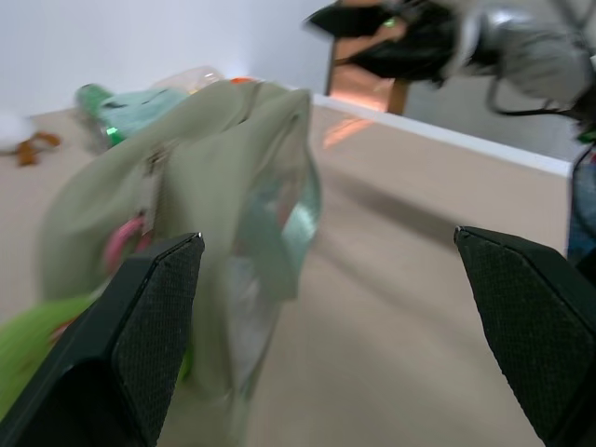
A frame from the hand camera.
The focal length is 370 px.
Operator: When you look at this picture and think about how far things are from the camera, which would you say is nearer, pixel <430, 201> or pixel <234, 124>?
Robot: pixel <234, 124>
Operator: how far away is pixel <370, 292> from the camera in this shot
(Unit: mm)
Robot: 319
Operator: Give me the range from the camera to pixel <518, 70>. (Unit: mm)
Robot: 309
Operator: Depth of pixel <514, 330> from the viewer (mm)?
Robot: 75
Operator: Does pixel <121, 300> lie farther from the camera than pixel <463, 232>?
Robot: no
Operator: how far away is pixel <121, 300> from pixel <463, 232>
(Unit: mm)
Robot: 84
